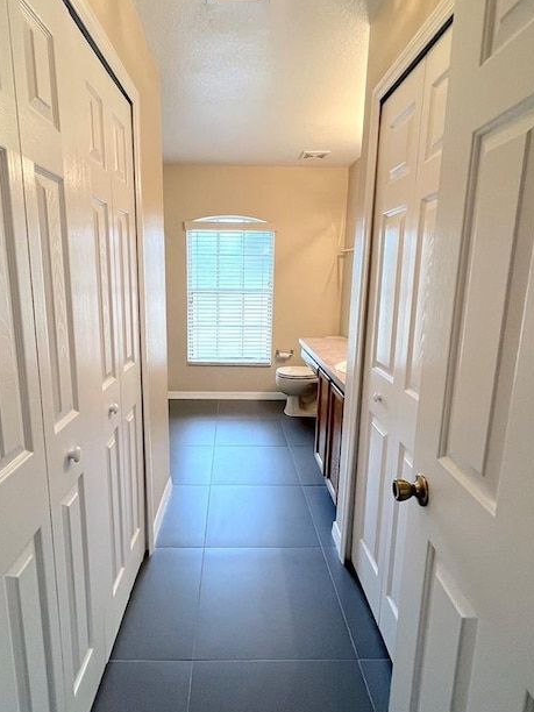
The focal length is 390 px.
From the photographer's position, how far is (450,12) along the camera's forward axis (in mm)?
1104

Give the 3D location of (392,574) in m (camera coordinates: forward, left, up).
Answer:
(1.54, -0.47, -0.83)

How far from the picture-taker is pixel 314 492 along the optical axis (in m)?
2.71

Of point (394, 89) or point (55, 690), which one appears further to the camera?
point (394, 89)

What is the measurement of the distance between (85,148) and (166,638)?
1.83m

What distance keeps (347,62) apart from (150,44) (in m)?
1.02

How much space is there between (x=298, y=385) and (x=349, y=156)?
2.31 m

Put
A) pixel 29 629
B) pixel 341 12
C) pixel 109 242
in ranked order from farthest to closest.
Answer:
pixel 341 12
pixel 109 242
pixel 29 629

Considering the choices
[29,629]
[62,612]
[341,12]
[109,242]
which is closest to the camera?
[29,629]

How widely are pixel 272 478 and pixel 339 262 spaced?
2639 mm

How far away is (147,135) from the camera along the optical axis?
1.89 m

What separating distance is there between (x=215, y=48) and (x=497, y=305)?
6.64 ft

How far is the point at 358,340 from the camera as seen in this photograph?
1838mm

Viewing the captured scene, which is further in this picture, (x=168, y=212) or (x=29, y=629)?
(x=168, y=212)

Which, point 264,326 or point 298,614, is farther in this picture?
point 264,326

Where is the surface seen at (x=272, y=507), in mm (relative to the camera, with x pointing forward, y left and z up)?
(2506, -24, -962)

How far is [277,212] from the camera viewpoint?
4314 mm

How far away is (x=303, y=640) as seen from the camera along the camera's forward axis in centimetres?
161

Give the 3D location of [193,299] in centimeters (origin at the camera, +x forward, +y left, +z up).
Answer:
(445, 87, 66)

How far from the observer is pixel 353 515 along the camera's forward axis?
199cm

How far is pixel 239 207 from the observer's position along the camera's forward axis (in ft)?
14.0

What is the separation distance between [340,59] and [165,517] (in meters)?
2.73

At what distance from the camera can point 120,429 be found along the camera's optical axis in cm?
158
